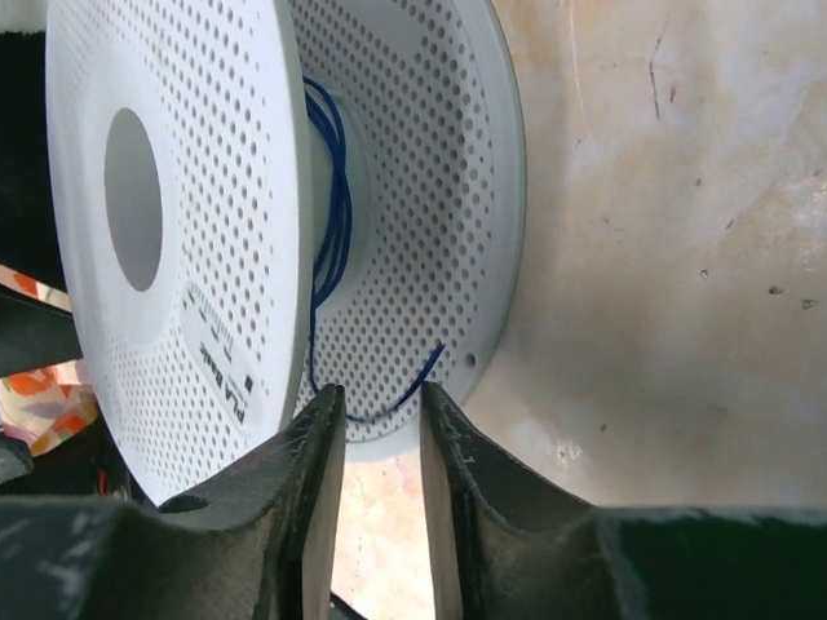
left/right distance from the fingertips to the white perforated plastic spool at (181, 173)
(Unit: centimeters) No need to be exact. Just the number. Count left as positive. 5
Quick check: fingertips to the white perforated plastic spool at (181, 173), along the approach axis, how far (centimeters)? No need to be exact. Just the number. 3
